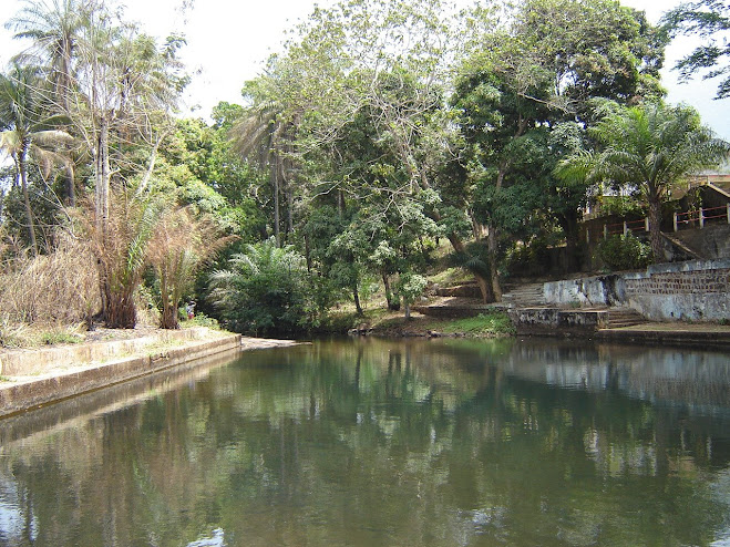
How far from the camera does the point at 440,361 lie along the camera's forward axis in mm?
14536

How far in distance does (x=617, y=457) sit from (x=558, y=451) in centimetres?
54

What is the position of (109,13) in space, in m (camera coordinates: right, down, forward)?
(-6.57, -6.67, 15.71)

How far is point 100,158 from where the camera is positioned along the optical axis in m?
15.4

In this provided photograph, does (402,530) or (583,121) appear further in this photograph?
(583,121)

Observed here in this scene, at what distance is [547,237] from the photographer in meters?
24.9

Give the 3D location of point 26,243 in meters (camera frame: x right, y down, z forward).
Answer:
(-14.08, -1.27, 25.42)

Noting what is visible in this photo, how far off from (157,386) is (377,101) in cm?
1459

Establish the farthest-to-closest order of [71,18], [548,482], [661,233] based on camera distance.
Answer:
1. [661,233]
2. [71,18]
3. [548,482]

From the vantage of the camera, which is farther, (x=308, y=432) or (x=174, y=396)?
(x=174, y=396)

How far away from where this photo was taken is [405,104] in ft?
78.7

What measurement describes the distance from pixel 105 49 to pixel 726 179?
24.1 meters

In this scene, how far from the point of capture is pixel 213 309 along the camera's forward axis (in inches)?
1196

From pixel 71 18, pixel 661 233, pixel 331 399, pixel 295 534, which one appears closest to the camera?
pixel 295 534

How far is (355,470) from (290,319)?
22.6 metres

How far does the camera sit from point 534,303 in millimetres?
23134

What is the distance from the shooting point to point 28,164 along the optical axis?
24.9m

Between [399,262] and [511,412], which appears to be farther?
[399,262]

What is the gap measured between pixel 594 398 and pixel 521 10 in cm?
1836

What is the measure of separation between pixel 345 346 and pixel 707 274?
36.5ft

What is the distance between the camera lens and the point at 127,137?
2325 cm

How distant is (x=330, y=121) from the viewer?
23.6 metres

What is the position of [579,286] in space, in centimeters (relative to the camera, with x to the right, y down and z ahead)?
(741, 44, 2109)
